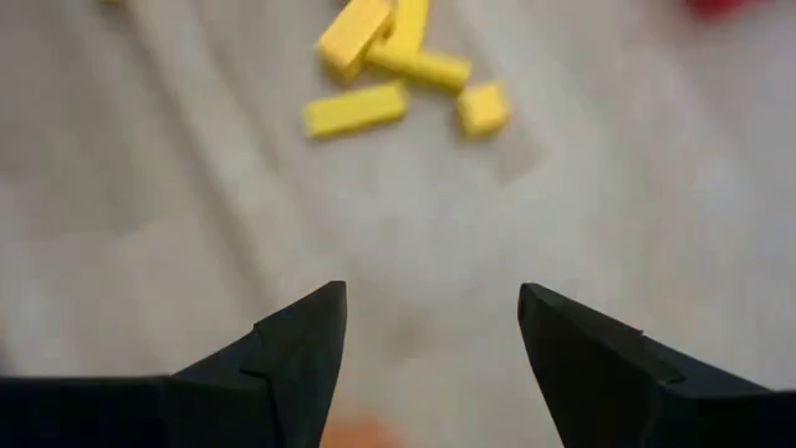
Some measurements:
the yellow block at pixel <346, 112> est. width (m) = 0.028
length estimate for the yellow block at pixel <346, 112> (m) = 0.077
